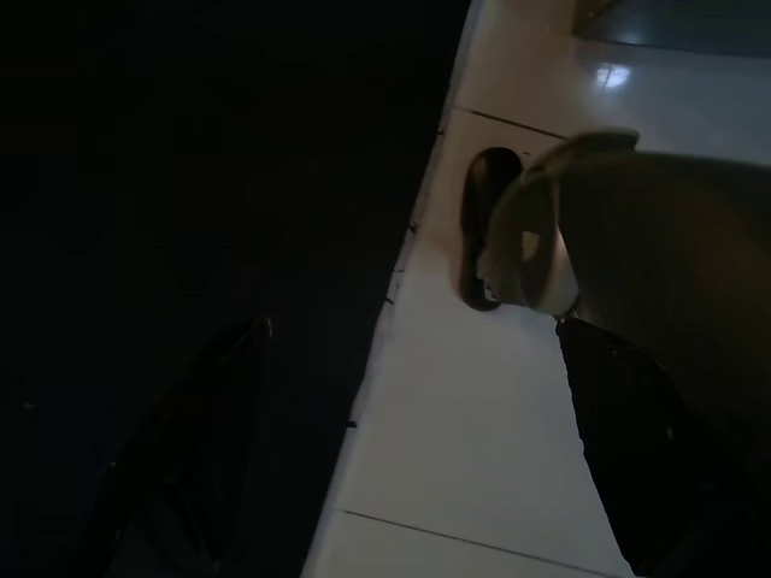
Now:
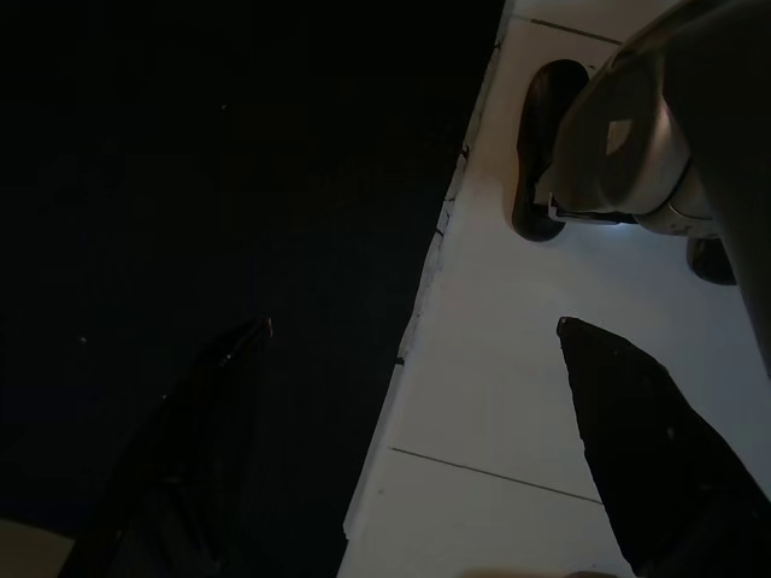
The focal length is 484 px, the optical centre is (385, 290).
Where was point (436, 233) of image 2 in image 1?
[386, 301]
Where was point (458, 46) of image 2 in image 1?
[405, 132]
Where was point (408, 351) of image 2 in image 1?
[361, 413]
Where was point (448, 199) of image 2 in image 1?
[397, 270]
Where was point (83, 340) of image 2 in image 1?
[31, 407]
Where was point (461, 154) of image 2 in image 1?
[409, 229]
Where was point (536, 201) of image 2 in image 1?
[478, 276]
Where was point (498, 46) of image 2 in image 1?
[441, 133]
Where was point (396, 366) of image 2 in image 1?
[348, 429]
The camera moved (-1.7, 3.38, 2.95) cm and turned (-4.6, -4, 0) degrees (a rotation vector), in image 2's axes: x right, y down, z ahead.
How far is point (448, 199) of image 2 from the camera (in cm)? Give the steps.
In image 1: (397, 270)
Lens distortion: small
Corrected for the turn = (397, 270) rotated by (4.6, 4, 0) degrees = (431, 231)
Parallax in y = 231 - 199 = 32 px
Pixels from centre = 231 - 290 = -59 px
Depth = (focal length * move down - pixels from centre * move ahead) / parallax = (484 * 3.38 - (-59) * 2.95) / 32 = (1635.92 - (-174.05)) / 32 = 1809.97 / 32 = 56.6 cm
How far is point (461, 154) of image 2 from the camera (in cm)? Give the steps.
In image 1: (409, 229)
Lens distortion: small
Corrected for the turn = (409, 229) rotated by (4.6, 4, 0) degrees = (444, 189)
Parallax in y = 189 - 154 = 35 px
Pixels from centre = 189 - 290 = -101 px
Depth = (focal length * move down - pixels from centre * move ahead) / parallax = (484 * 3.38 - (-101) * 2.95) / 35 = (1635.92 - (-297.95)) / 35 = 1933.87 / 35 = 55.3 cm
